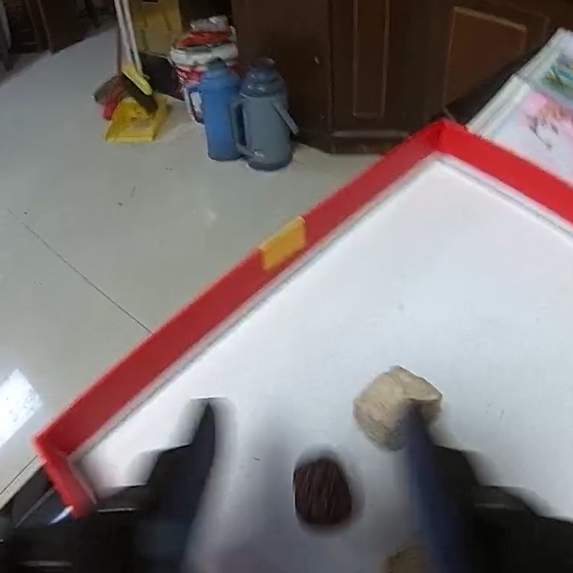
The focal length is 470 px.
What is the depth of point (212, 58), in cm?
151.1
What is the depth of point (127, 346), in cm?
114.1
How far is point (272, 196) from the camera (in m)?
1.496
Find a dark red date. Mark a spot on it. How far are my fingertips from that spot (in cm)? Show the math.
Where the fingertips would meet: pixel (310, 410), depth ≈ 13.1 cm
Dark red date: pixel (323, 492), depth ≈ 14.5 cm
Ahead = object depth - fingertip depth = 14.5 - 13.1 = 1.4 cm
Right of the fingertips ≈ 0.4 cm
Down from the fingertips ≈ 3.3 cm
Total distance = √(ahead² + right² + down²) = √(1.4² + 0.4² + 3.3²) = 3.6 cm
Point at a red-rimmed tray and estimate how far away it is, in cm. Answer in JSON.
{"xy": [196, 322], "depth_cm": 17.5}
